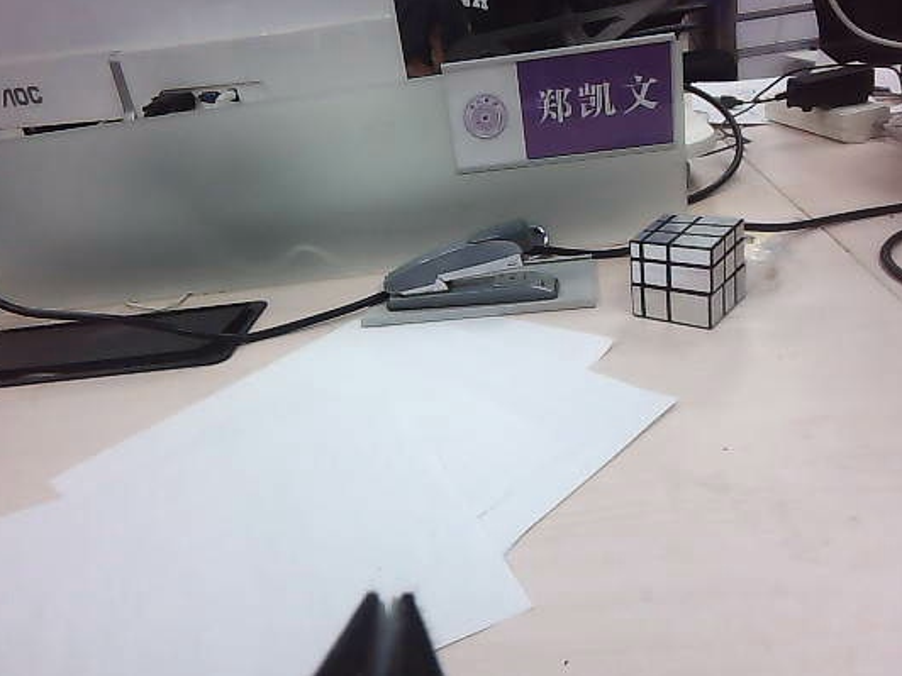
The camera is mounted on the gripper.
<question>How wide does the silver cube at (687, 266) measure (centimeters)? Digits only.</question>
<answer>7.9</answer>
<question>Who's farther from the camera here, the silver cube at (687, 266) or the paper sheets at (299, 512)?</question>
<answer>silver cube</answer>
